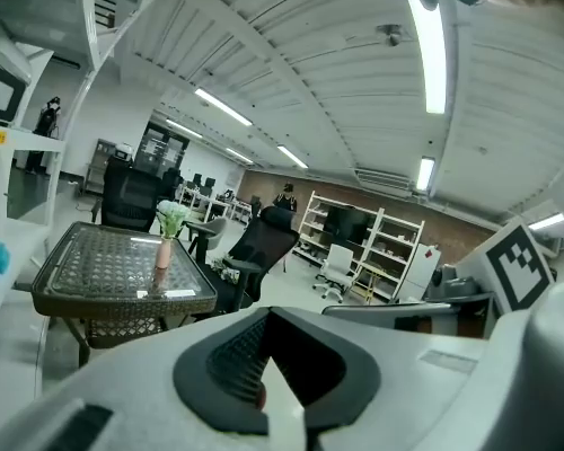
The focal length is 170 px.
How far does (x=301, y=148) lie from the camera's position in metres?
4.326

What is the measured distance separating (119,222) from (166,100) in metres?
4.316

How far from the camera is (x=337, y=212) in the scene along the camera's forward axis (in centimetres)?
438.0

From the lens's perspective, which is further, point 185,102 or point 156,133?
point 156,133

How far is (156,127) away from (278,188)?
4.308 meters

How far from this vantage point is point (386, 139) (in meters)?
2.648

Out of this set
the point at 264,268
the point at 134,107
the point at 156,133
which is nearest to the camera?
the point at 264,268

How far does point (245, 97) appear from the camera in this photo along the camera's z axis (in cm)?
274.6

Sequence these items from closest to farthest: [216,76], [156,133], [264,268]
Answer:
1. [264,268]
2. [216,76]
3. [156,133]

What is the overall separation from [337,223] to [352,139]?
2029 millimetres

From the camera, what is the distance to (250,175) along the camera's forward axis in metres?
5.656

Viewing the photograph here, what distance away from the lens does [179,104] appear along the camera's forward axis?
3.472 metres

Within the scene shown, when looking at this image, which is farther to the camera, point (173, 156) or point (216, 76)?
point (173, 156)

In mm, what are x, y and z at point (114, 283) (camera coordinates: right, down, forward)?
(-546, 194, 392)

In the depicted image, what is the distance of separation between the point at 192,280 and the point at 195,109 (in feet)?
15.967

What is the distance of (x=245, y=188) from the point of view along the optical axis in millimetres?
5586

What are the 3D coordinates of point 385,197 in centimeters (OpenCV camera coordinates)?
(281.8, -74.8, 432.8)

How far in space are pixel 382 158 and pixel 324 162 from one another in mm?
1722

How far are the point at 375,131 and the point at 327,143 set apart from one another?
116.4 centimetres

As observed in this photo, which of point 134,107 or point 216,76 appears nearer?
point 216,76

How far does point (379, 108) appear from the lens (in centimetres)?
203.3

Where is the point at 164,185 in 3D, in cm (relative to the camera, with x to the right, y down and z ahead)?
(-272.7, -95.3, 337.7)

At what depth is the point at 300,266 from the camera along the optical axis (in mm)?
3867
